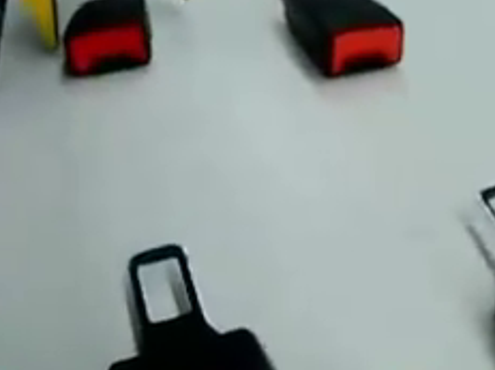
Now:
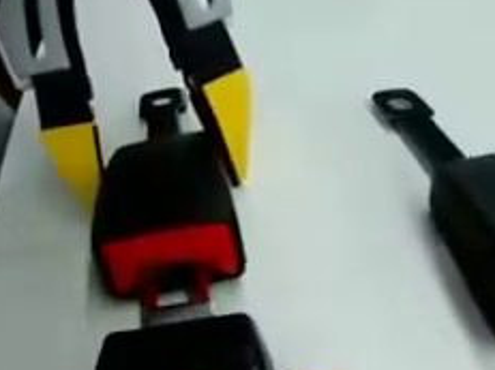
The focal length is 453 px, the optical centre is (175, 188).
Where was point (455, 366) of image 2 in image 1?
[299, 91]
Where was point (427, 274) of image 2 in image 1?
[283, 53]
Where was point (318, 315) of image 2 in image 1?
[212, 73]
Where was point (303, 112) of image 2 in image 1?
out of view
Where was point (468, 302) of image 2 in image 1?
[309, 65]
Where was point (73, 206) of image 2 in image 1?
[57, 47]
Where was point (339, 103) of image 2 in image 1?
out of view
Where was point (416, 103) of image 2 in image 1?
out of view
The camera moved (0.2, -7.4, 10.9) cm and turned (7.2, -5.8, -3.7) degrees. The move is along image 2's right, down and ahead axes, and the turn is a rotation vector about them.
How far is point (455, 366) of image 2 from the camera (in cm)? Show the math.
Same point in image 1: (299, 91)
Lens distortion: too large to triangulate
Depth ≈ 11.5 cm
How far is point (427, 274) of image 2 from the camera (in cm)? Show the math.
Same point in image 1: (283, 53)
Lens distortion: too large to triangulate
Depth ≈ 14.4 cm
